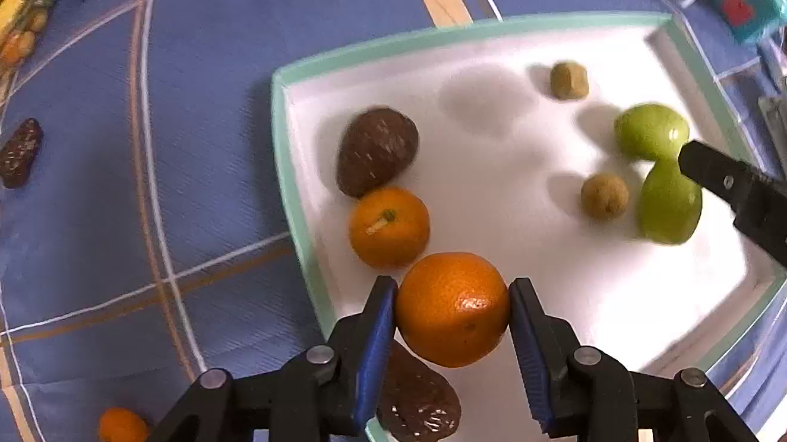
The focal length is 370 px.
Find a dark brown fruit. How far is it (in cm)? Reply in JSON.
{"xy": [381, 140], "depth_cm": 15.5}
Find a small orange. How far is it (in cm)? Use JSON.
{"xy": [454, 295], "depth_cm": 10.1}
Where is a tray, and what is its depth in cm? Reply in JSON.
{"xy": [506, 156], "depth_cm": 19.4}
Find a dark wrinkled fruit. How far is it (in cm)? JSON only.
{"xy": [420, 410], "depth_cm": 12.6}
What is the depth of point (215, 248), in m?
0.15
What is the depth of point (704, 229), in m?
0.21
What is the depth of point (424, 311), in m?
0.10
